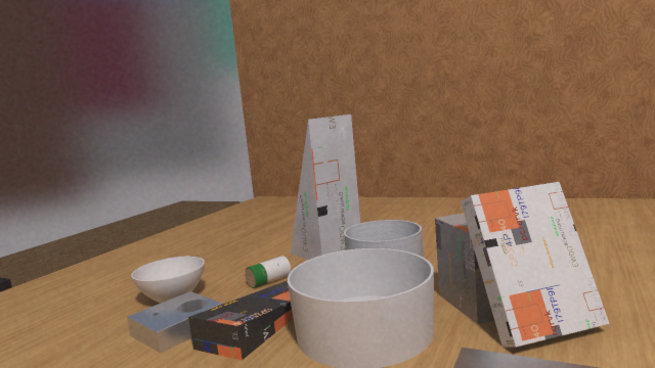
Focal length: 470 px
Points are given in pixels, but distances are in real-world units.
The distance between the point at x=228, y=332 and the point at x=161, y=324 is 7.9 centimeters.
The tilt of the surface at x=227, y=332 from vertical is 0°.
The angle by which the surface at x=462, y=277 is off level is 90°.
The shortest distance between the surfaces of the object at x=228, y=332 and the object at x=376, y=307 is 1.6 centimeters.
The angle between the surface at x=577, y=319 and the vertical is 26°.
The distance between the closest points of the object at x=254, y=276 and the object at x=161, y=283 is 4.8 centimeters.
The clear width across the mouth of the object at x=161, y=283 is 7.8 centimeters.
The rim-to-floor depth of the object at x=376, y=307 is 5.0 centimeters.
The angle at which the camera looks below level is 10°.
